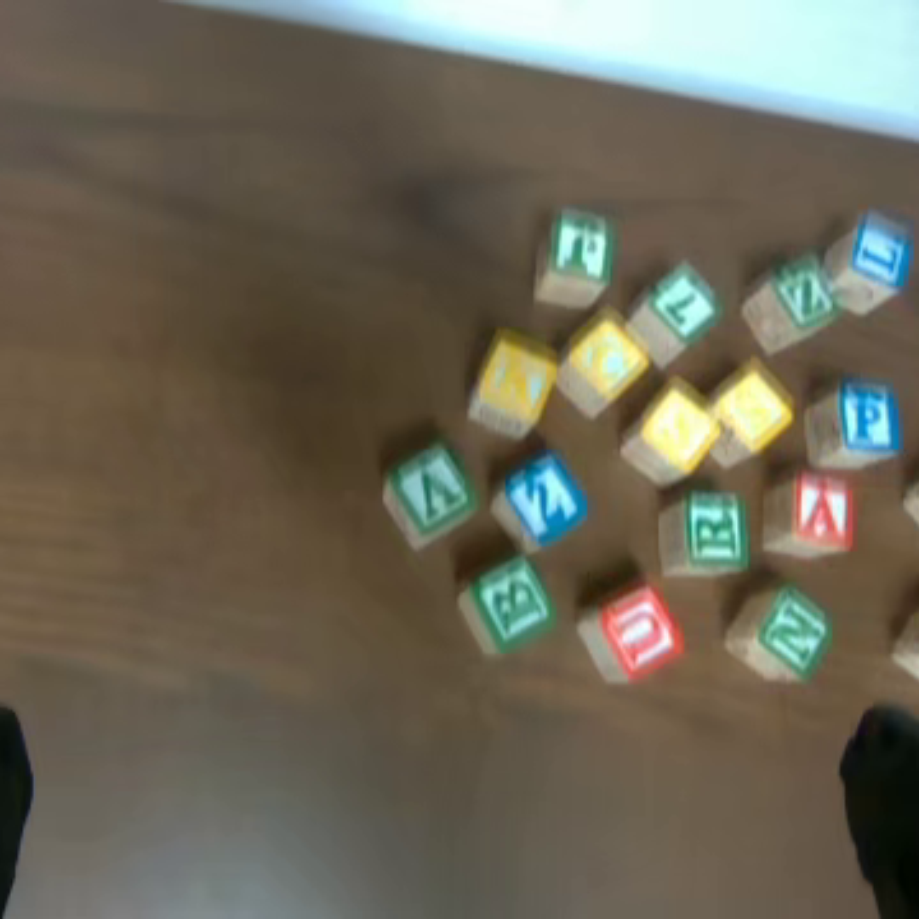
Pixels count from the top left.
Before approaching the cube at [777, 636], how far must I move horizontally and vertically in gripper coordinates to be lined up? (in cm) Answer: right 15.4, then down 15.9
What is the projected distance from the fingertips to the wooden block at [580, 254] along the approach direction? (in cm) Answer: 33.5
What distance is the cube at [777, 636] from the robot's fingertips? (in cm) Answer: 31.5
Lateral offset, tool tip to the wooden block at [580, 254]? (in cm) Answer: right 7.2
